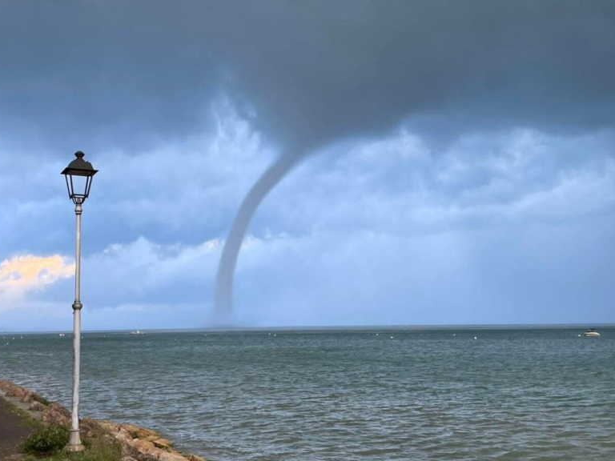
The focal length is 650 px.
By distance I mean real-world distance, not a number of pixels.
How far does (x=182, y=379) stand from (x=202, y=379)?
5.12ft

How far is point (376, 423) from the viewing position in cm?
2719

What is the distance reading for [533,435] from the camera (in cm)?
2425

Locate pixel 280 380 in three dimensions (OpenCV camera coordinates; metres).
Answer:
(-2.05, 11.43, 49.66)

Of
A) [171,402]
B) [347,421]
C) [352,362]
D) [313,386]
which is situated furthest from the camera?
[352,362]

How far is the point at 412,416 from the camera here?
96.5ft

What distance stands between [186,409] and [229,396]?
19.4 ft

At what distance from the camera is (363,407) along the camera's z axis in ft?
106

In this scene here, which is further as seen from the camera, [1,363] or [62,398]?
[1,363]

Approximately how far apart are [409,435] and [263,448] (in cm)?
569

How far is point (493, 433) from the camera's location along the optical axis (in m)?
24.9

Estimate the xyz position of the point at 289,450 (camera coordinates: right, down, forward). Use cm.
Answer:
(-60, 733, 2168)

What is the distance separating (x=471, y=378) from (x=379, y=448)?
30911 millimetres

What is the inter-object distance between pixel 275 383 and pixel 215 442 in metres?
23.4

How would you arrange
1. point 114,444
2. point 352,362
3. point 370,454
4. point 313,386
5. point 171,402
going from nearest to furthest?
point 114,444, point 370,454, point 171,402, point 313,386, point 352,362

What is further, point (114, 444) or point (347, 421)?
point (347, 421)

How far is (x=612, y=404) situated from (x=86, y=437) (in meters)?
28.2

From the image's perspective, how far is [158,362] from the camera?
77699mm

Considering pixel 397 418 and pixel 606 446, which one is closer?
pixel 606 446

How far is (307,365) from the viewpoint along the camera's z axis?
69.4 m

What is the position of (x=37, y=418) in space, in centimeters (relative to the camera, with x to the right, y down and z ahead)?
(-866, 603, 2080)

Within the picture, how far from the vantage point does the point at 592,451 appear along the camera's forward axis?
21.3 meters

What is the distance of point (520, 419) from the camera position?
93.6 ft
